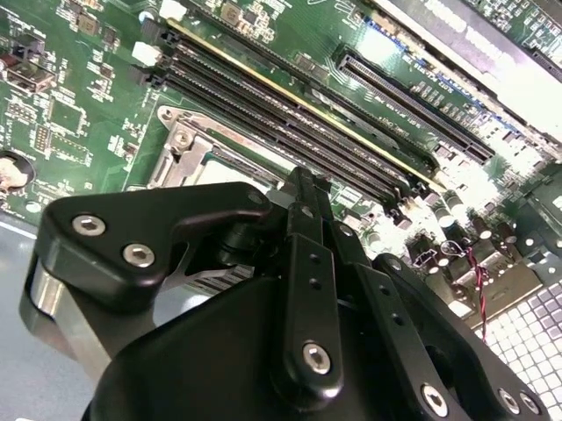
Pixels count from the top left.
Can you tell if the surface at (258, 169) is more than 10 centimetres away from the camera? yep
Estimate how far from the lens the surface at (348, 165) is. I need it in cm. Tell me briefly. The surface at (348, 165) appears at a camera distance of 18.1 centimetres.
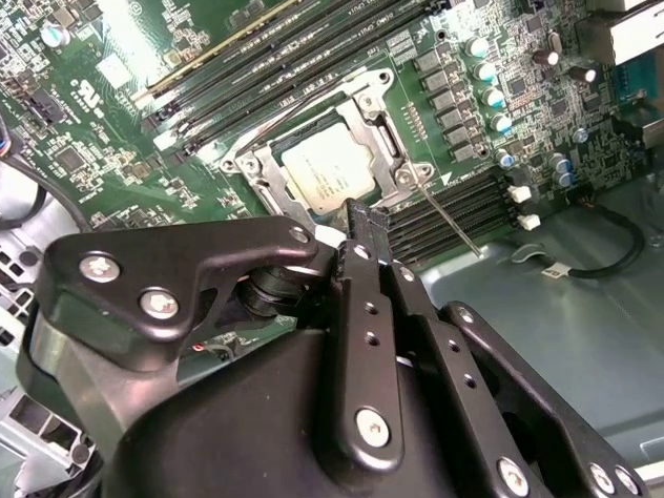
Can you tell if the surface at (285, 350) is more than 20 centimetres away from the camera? nope
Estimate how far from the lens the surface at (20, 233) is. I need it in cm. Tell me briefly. The surface at (20, 233) appears at a camera distance of 26.0 centimetres.
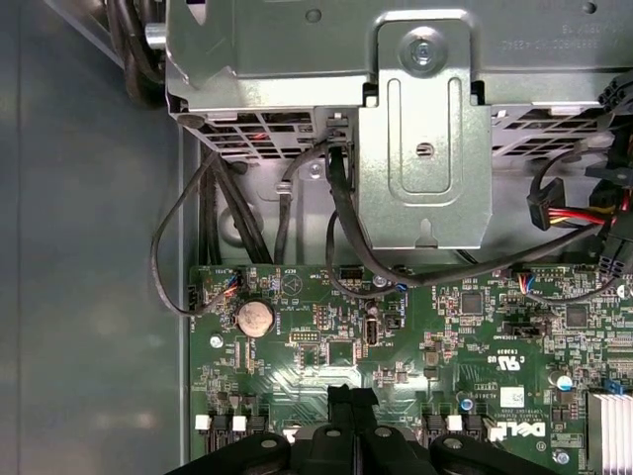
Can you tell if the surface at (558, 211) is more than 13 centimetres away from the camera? yep
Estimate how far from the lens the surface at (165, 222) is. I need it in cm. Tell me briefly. The surface at (165, 222) appears at a camera distance of 19.4 centimetres.
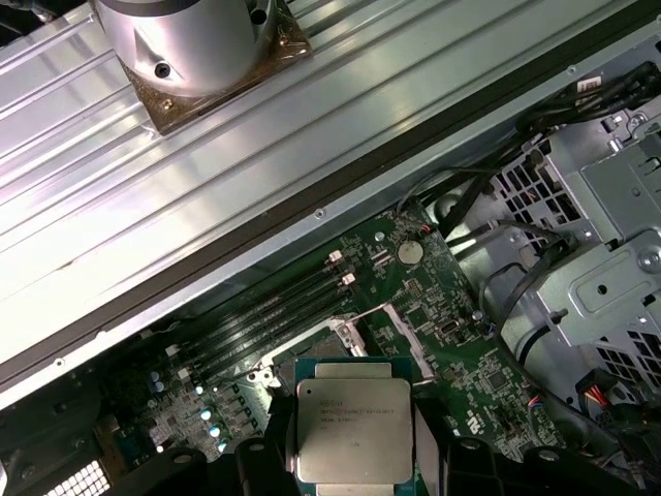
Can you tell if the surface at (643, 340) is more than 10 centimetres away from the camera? yep
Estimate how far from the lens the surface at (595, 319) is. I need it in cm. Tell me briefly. The surface at (595, 319) appears at a camera distance of 24.6 centimetres.
